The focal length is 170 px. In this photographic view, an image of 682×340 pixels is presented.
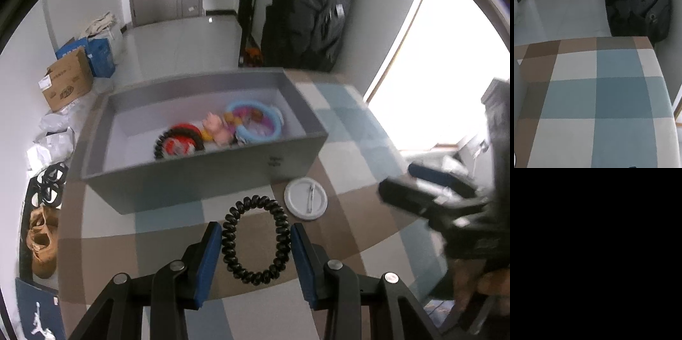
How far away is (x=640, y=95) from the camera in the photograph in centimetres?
20.1

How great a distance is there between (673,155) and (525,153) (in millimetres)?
152

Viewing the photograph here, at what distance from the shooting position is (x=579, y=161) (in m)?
0.149

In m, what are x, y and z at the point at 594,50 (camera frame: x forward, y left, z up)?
(0.269, 0.003, 0.052)

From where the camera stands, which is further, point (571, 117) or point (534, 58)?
point (534, 58)

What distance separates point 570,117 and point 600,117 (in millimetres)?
33

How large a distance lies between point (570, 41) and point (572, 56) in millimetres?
50

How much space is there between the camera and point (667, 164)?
14.1cm

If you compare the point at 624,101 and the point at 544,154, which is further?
the point at 624,101

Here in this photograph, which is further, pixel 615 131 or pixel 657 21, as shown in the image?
pixel 657 21

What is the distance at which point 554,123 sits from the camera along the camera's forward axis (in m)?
0.180

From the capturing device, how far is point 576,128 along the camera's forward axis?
174 millimetres

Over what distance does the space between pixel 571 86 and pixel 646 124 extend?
0.103 metres

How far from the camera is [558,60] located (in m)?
0.262

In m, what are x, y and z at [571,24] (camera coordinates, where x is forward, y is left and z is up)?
(1.281, 0.186, 0.470)

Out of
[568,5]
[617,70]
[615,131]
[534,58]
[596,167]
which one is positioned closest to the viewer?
[596,167]

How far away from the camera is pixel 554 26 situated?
1.286 m

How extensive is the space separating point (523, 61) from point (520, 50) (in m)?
0.043

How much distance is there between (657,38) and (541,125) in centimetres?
40.2

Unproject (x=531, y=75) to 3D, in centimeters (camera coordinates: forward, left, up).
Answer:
(24.2, 9.8, 1.4)

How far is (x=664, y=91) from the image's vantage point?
20.3cm

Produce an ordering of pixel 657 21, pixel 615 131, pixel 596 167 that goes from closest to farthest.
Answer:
pixel 596 167 → pixel 615 131 → pixel 657 21

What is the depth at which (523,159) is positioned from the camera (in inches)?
5.91
